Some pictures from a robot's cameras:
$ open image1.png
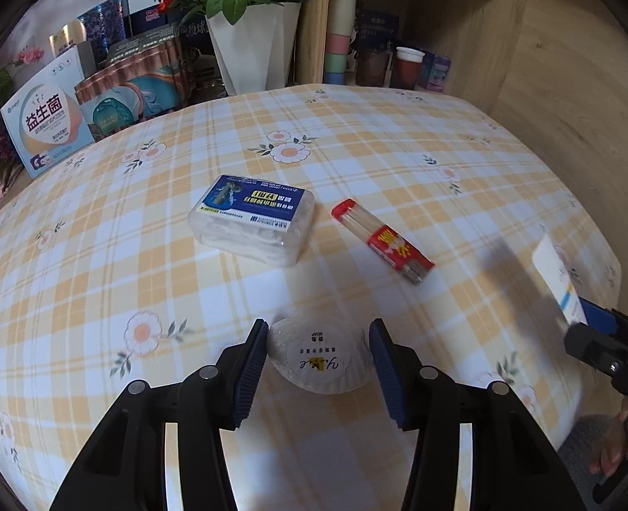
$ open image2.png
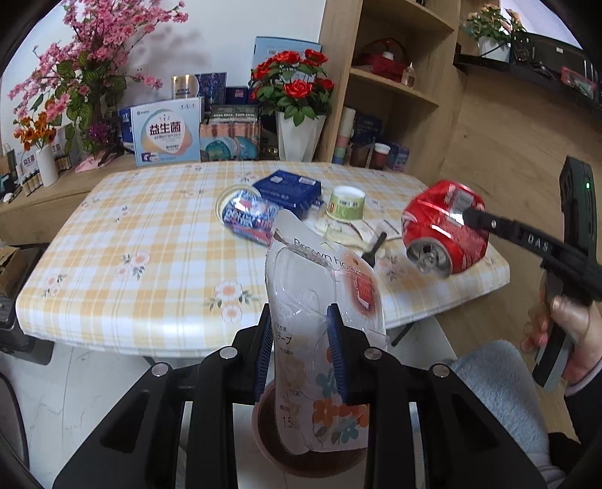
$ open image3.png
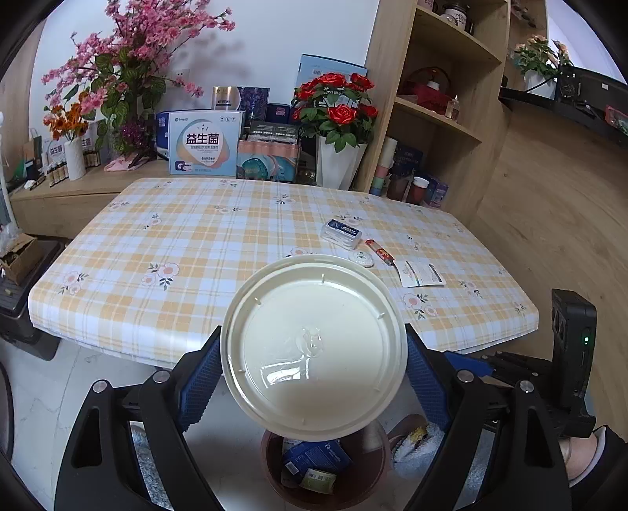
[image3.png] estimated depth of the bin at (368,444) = 0.43 metres.
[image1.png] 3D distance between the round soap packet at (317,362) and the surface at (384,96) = 0.45 metres.
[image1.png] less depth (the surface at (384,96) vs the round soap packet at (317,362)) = The round soap packet at (317,362).
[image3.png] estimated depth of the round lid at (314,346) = 0.12 metres.
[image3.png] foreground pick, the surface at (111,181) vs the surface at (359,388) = The surface at (359,388).
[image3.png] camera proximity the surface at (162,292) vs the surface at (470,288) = The surface at (162,292).
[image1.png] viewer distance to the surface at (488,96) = 0.47 metres.
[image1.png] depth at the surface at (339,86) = 0.39 metres.
